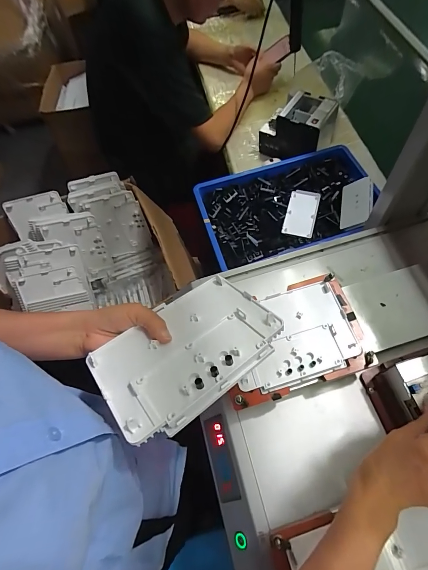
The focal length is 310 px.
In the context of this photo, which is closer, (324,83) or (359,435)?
(359,435)

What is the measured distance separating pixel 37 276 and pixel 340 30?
1.945 m

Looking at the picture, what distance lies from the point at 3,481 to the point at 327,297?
0.431 metres

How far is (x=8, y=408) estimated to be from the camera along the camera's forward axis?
232mm

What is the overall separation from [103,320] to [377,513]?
0.360 meters

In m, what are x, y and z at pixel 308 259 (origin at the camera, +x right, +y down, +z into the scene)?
(0.188, -0.050, 0.587)

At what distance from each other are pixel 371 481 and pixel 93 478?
0.276 m

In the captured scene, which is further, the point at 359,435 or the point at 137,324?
the point at 359,435

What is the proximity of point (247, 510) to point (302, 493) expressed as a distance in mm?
80

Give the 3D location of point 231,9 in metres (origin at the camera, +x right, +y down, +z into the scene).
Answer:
(0.084, -1.222, 1.351)

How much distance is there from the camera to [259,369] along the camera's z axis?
439 mm

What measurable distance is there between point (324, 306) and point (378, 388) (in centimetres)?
14.9

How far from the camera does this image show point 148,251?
0.935 meters

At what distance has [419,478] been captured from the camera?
294 mm

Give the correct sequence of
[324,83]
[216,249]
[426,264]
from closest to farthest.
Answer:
[426,264] → [216,249] → [324,83]

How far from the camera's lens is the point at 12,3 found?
1732 mm

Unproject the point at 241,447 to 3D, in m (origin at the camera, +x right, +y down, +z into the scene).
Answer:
(0.044, 0.245, 0.462)

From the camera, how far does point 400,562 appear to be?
0.329 metres

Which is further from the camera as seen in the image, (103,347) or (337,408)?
(337,408)

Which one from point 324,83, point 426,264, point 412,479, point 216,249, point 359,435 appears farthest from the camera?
point 324,83

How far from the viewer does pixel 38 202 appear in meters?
0.814

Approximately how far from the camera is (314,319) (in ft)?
1.526

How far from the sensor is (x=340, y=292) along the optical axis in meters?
0.483
